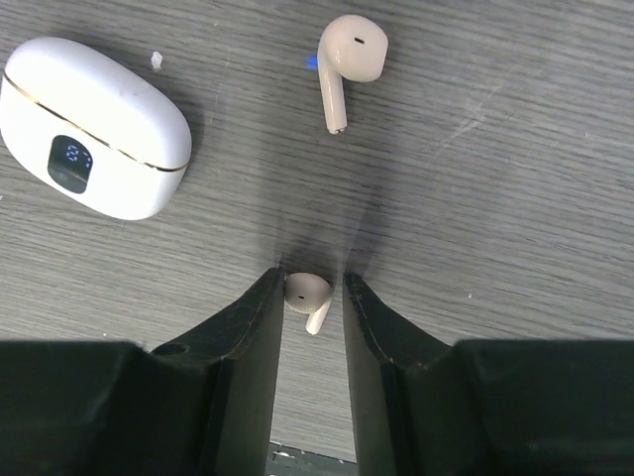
finger-to-small white plastic earbud at (x=309, y=293) gap - 0.4 centimetres.
required lateral move for the white case at (x=64, y=89) - Left.
forward reach from fingertips to the white case at (x=64, y=89) - 1.3 centimetres.
